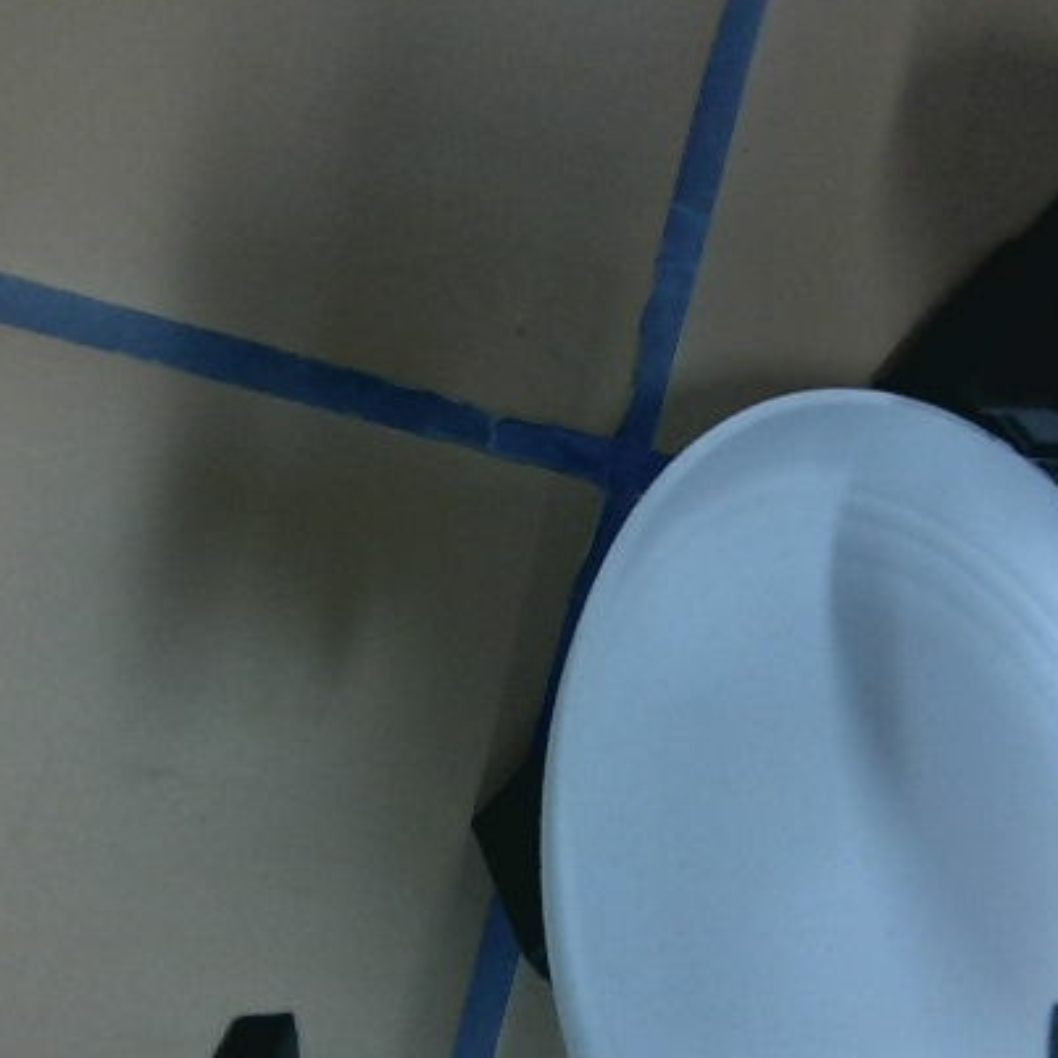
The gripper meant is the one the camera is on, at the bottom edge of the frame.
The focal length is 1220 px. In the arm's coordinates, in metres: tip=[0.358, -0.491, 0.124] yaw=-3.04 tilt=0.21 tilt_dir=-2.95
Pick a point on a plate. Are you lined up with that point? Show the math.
Plate: at (898, 777)
Spot straight below the gripper: (578, 900)
Error right in the image ≈ 0.078 m
Error up in the image ≈ 0.007 m
Image right, in the arm's axes = (cos(yaw), sin(yaw)) = (cos(-3.04), sin(-3.04)) = (-0.995, -0.101)
Image up, in the arm's axes = (-sin(yaw), cos(yaw)) = (0.101, -0.995)
Move = error right * image right + error up * image up = 0.078 * (-0.995, -0.101) + 0.007 * (0.101, -0.995) = (-0.077, -0.015) m
Goal = tip + move = (0.358, -0.491) + (-0.077, -0.015) = (0.281, -0.506) m
Distance to move = sqrt((-0.077)^2 + (-0.015)^2) = 0.078 m
Lined up (within 0.02 m)? 0.078 >= 0.02, so no
